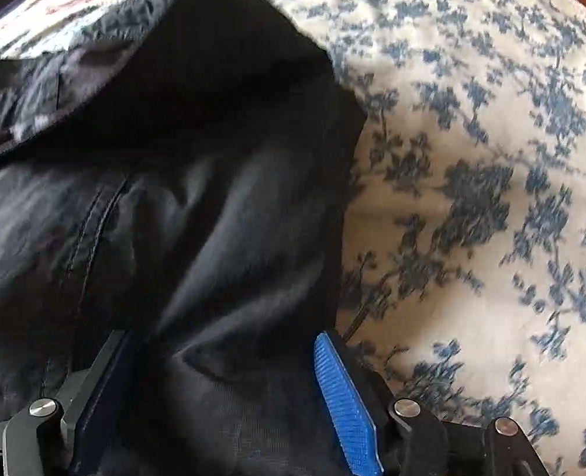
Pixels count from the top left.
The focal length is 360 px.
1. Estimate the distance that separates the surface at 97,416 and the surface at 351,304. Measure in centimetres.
roughly 11.4 centimeters
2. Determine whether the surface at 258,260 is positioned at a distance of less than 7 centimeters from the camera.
no
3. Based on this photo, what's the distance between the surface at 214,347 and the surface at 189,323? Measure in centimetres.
roughly 1.2 centimeters
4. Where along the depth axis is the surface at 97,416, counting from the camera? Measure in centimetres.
roughly 6.8 centimeters
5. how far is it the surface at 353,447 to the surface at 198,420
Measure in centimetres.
roughly 4.8 centimeters
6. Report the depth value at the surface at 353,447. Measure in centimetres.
roughly 7.4 centimeters
